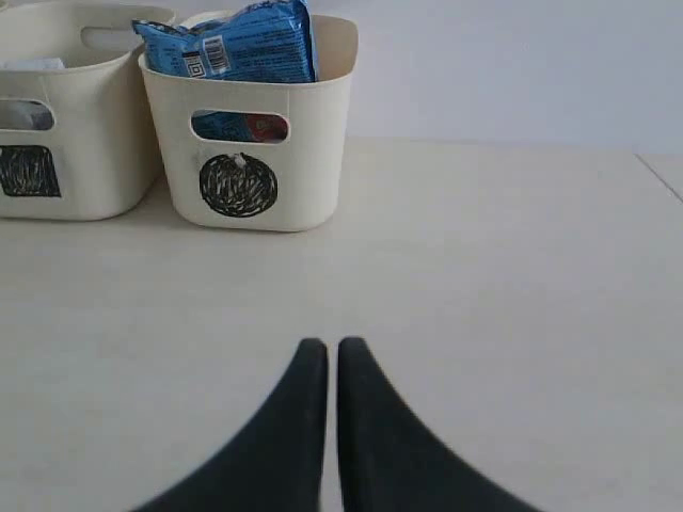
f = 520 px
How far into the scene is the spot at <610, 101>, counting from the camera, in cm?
~62.6 cm
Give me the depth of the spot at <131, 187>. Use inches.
~19.3 in
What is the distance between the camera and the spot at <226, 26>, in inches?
~16.8 in
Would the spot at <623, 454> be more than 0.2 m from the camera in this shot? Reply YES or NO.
YES
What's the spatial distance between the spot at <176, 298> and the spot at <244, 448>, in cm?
~34.9 cm
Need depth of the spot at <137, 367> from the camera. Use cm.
~34.6 cm
